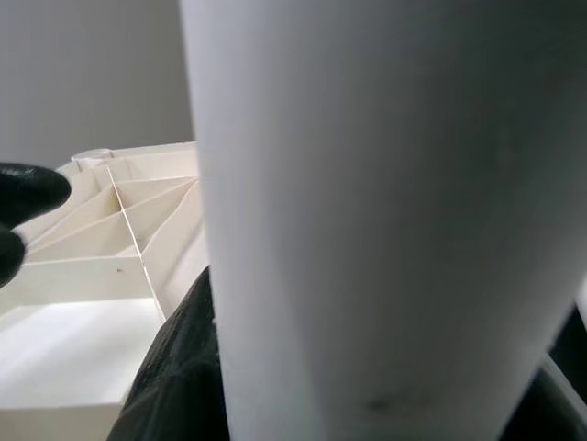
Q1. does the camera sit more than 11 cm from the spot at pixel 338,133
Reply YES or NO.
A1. NO.

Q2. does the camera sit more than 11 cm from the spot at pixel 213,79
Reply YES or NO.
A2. NO.

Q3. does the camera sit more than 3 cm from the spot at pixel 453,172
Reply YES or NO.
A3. YES.

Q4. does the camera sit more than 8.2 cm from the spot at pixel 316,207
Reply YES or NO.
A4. NO.

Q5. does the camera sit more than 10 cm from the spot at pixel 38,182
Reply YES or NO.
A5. YES.

